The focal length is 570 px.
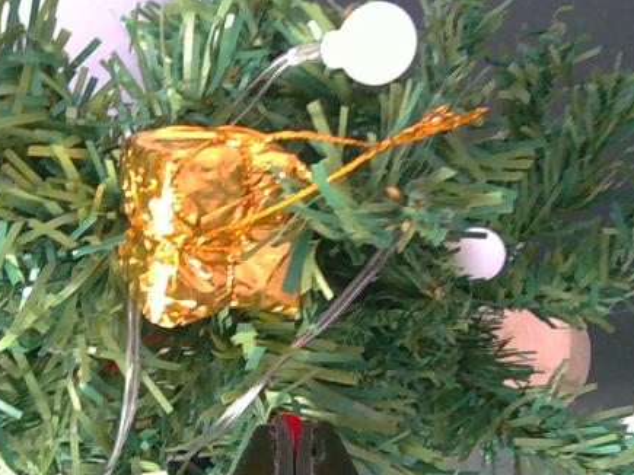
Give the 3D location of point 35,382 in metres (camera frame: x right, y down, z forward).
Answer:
(-0.058, 0.030, 0.113)

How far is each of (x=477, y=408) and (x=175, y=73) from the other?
5.54 inches

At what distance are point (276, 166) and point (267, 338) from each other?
38 millimetres

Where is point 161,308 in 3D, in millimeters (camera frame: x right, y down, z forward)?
(-28, 13, 99)

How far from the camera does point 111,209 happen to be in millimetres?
121

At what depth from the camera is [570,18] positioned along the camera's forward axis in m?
0.428

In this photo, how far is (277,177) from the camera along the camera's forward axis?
10.2 cm

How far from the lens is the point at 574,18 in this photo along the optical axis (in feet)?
1.397

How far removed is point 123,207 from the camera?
12.0 centimetres

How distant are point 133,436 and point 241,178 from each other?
2.61 inches

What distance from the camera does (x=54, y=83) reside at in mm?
109

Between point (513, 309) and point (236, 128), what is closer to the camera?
point (236, 128)

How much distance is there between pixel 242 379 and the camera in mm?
120

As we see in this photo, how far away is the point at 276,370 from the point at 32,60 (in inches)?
2.99

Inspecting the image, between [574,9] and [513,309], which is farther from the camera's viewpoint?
[574,9]

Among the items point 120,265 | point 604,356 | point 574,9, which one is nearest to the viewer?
point 120,265

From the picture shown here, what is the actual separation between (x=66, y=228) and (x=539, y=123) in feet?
0.479

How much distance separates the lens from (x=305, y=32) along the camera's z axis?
4.76 inches

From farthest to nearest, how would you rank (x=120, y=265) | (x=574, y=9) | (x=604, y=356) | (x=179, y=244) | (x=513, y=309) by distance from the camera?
1. (x=574, y=9)
2. (x=604, y=356)
3. (x=513, y=309)
4. (x=120, y=265)
5. (x=179, y=244)

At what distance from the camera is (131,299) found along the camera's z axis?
0.123 meters

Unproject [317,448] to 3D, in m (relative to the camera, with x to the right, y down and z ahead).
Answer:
(0.000, 0.029, 0.078)

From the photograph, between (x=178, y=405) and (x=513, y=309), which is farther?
(x=513, y=309)

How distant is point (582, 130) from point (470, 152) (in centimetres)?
7.8
